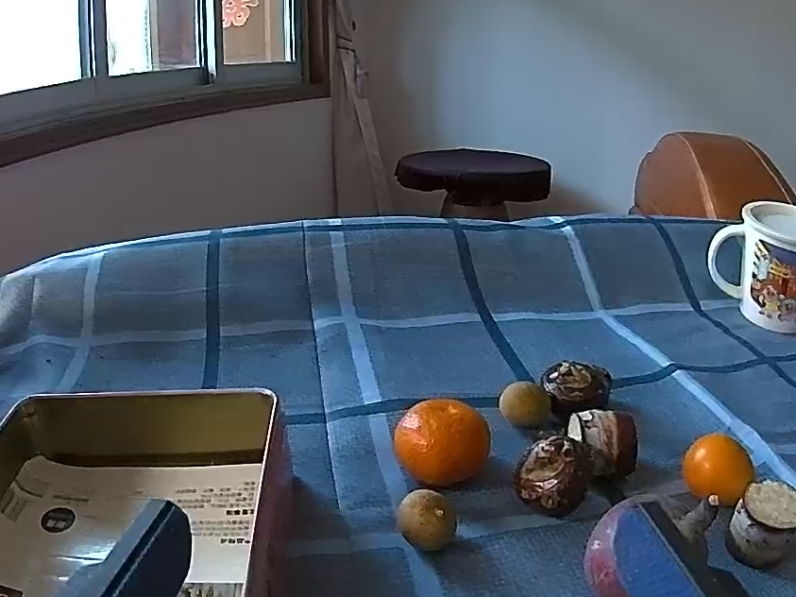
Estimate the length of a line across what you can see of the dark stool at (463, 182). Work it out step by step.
Physical span ≈ 60.0 cm
Edges: (395, 179), (550, 188)
Span in pixels = √((550 − 395)² + (188 − 179)²) = 155 px
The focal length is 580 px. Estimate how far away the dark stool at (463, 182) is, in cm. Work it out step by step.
Distance from the camera = focal length × physical span / span in pixels = 580 × 60.0 / 155 = 224.5 cm
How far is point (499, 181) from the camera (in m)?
2.102
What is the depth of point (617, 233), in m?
0.508
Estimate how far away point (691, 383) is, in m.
0.352
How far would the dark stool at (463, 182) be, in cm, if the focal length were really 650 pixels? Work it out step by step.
Distance from the camera = focal length × physical span / span in pixels = 650 × 60.0 / 155 = 251.6 cm
